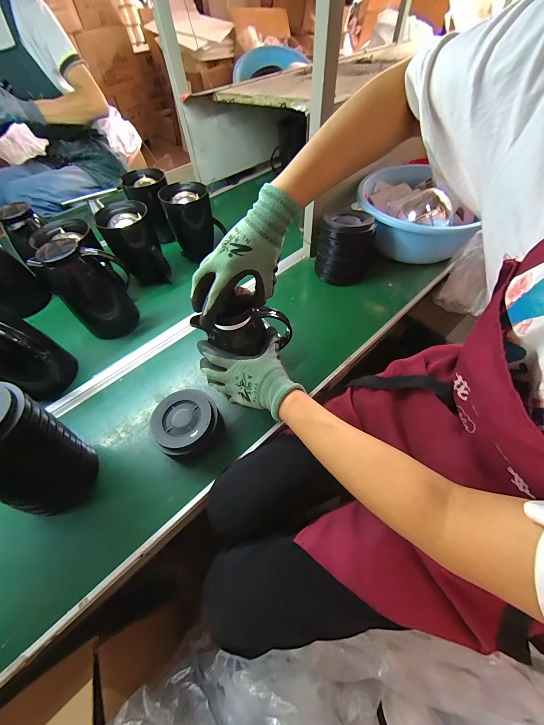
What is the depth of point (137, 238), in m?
0.664
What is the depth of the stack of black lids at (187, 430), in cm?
49.5
